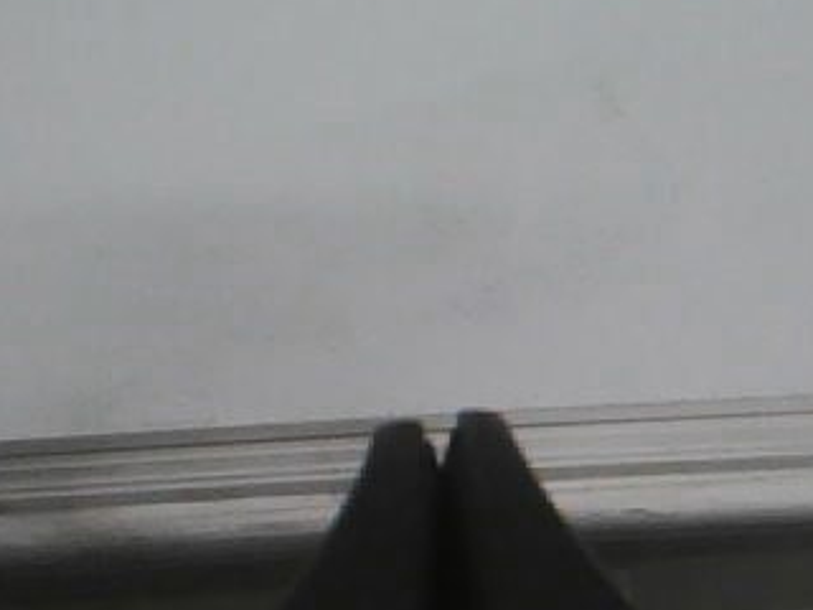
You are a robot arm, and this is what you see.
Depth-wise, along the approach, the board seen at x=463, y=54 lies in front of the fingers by 115 mm.
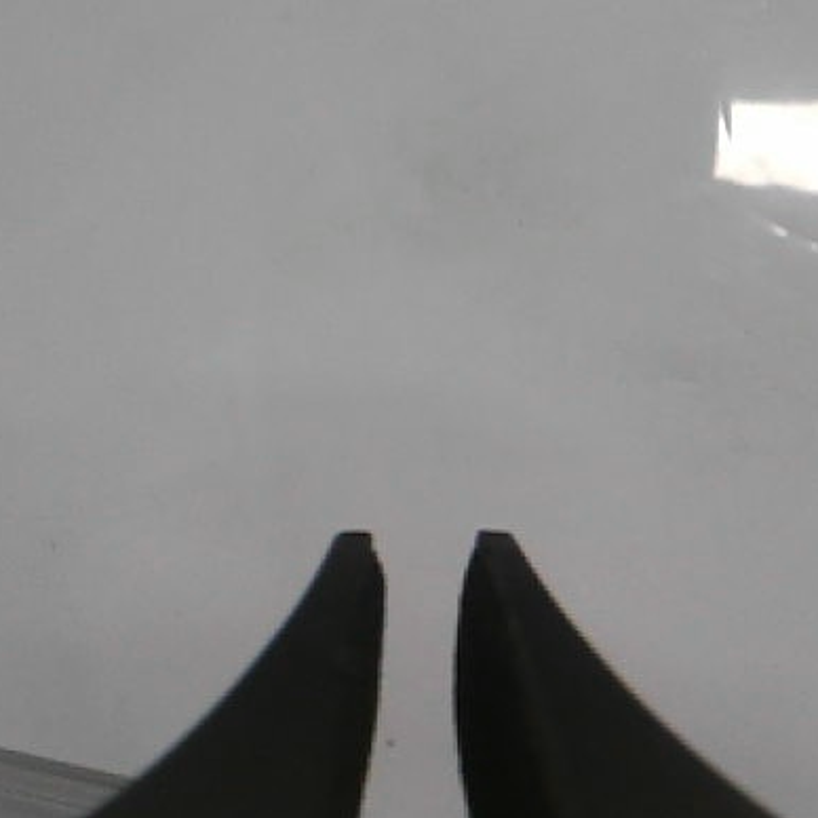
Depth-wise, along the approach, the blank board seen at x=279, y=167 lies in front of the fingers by 159 mm.
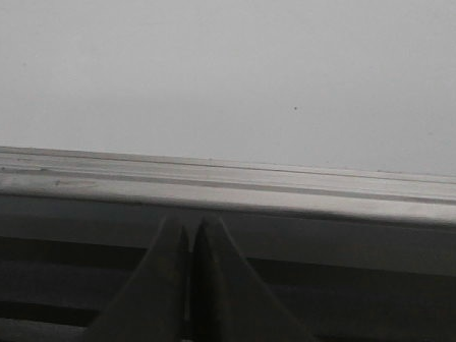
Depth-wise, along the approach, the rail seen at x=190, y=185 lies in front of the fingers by 76 mm.
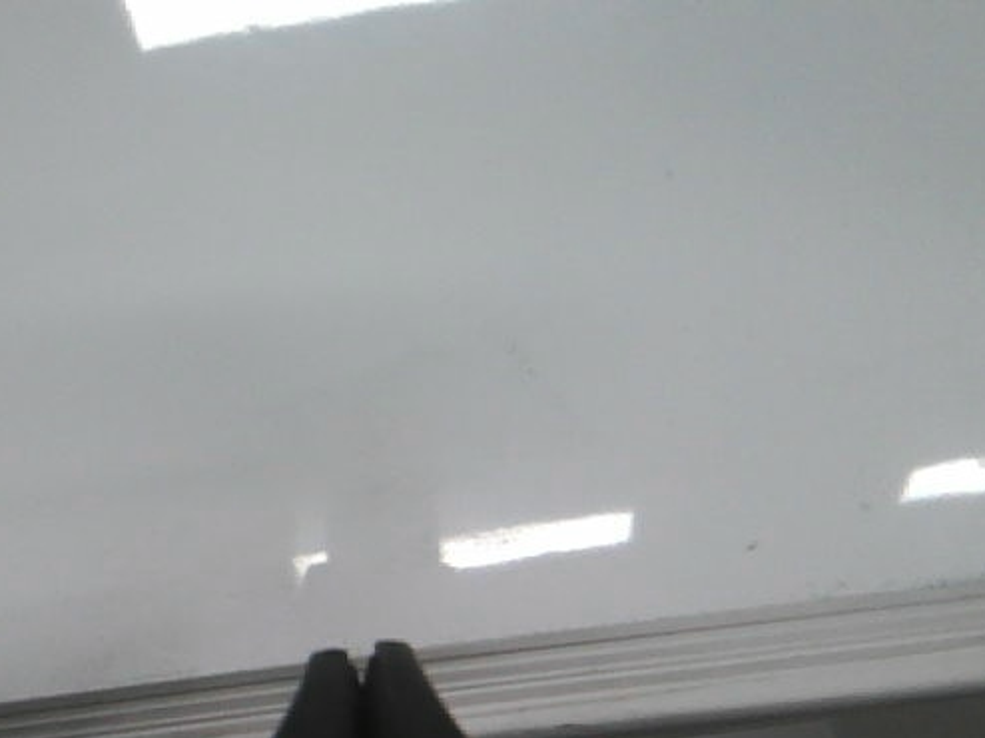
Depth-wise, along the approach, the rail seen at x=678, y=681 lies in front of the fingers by 55 mm.
